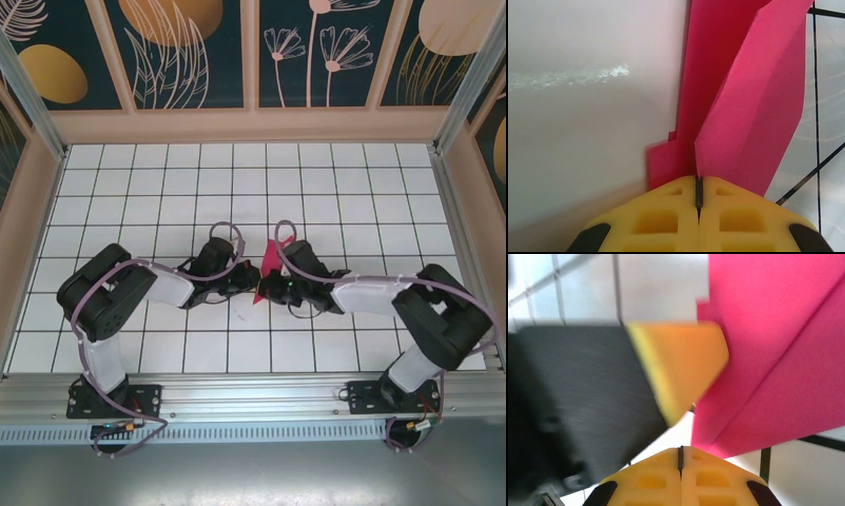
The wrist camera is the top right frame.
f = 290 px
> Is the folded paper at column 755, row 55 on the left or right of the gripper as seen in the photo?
right
